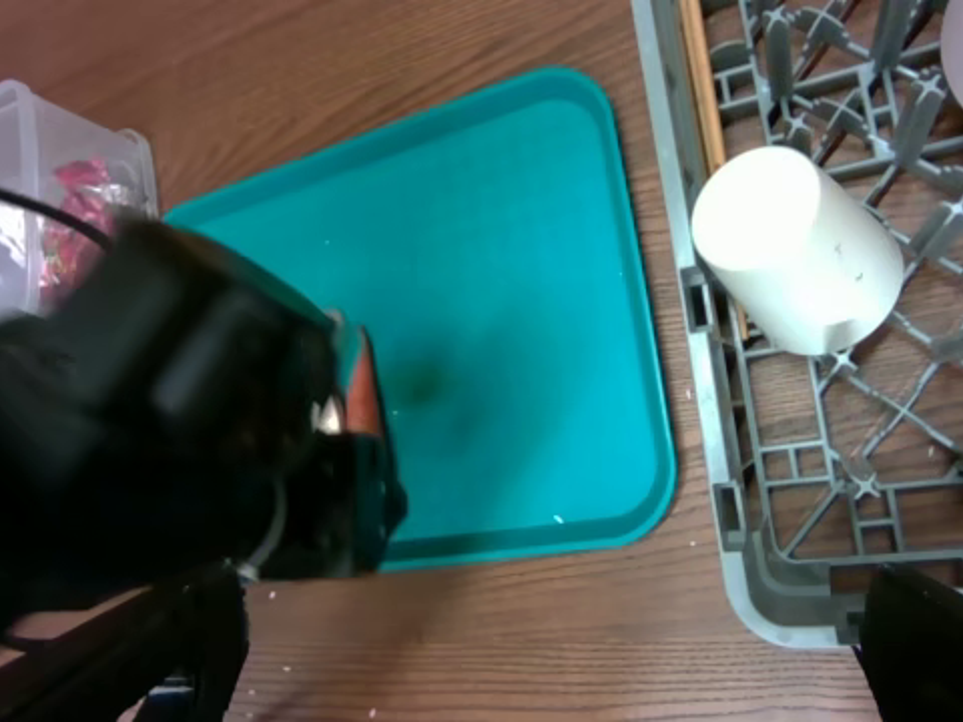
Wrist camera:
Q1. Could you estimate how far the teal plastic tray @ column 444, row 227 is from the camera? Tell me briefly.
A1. Roughly 45.1 cm.

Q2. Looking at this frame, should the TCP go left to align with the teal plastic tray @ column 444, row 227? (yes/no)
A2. yes

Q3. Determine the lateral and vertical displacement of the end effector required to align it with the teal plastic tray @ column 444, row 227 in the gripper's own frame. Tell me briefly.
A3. It's 7.7 cm to the left and 3.4 cm down.

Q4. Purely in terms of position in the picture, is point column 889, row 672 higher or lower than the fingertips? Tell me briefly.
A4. Point column 889, row 672 is lower in the picture.

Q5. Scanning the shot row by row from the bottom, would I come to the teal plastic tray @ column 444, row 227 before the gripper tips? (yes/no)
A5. No.

